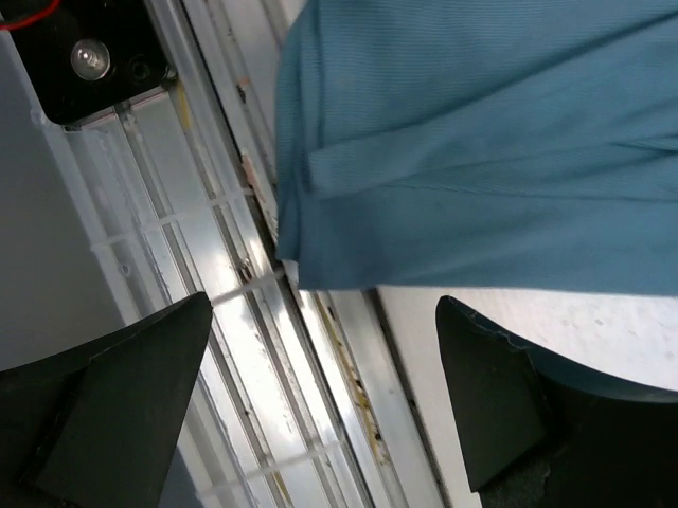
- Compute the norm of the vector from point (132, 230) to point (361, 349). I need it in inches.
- My estimate is 5.5 in.
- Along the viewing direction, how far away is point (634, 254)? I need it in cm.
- 20.6 cm, roughly.
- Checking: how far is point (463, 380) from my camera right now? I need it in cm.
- Roughly 11.8 cm from the viewpoint.
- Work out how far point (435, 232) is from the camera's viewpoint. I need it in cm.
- It's roughly 20.2 cm from the lens.
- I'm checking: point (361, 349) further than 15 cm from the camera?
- Yes
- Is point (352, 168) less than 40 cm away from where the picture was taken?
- Yes
